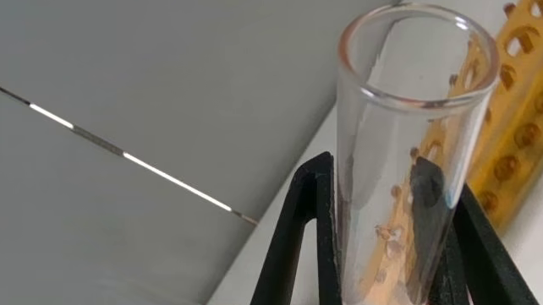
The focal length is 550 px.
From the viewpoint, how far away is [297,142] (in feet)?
1.768

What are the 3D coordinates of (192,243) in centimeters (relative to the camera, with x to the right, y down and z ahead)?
(-7.2, 8.5, 50.9)

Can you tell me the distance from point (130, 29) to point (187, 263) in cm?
21.8

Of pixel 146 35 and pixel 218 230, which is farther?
pixel 218 230

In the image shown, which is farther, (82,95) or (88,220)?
(88,220)

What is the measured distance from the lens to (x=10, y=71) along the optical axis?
379mm

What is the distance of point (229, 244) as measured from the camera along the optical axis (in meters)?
0.535

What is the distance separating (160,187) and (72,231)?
0.249 feet

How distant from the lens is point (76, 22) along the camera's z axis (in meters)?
0.391

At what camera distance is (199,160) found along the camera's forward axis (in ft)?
1.583

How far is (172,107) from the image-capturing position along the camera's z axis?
45.2cm

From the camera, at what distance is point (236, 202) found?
522 millimetres

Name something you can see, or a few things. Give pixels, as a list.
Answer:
- clear tube (413, 85)

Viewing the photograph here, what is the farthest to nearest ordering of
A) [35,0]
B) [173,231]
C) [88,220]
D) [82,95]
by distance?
[173,231]
[88,220]
[82,95]
[35,0]

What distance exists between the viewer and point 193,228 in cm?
50.3

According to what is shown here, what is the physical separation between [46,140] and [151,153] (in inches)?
3.17

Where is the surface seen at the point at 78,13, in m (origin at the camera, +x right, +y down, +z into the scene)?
(-0.129, -0.093, 0.390)

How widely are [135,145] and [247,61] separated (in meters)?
0.117
